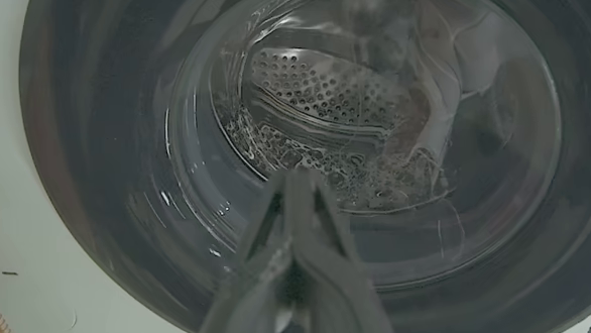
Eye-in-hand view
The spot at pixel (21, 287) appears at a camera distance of 20.2 inches.
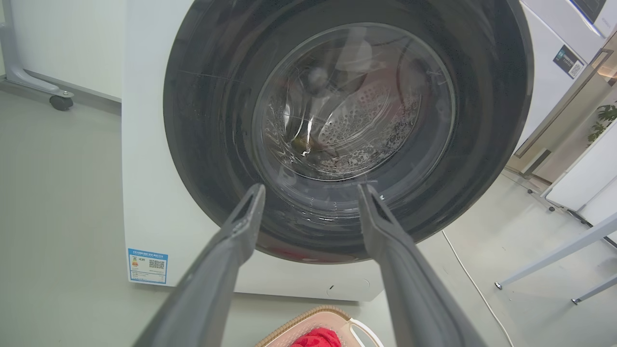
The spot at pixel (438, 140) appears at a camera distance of 13.4 inches.
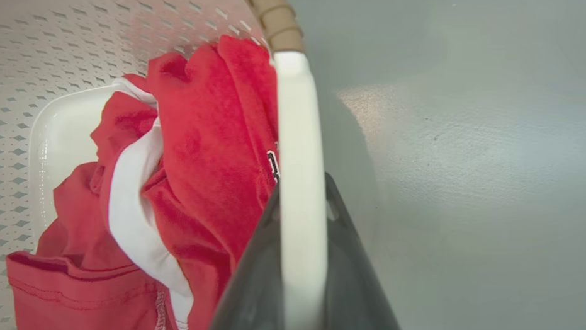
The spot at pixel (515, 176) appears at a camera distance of 7.4 inches.
